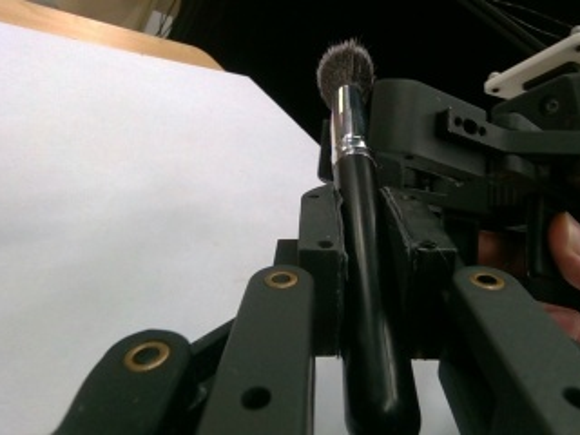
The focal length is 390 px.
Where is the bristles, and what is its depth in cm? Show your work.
Pixel: (345, 69)
Edge pixels: (317, 81), (372, 62)
Apparent span = sqrt((372 - 317)^2 + (81 - 62)^2) = 58 px
Real span: about 2.5 cm
Depth = focal length * real span / apparent span = 390 * 2.5 / 58 = 16.8 cm
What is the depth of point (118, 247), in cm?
23.2
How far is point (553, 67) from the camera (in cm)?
17.9
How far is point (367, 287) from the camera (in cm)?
8.5
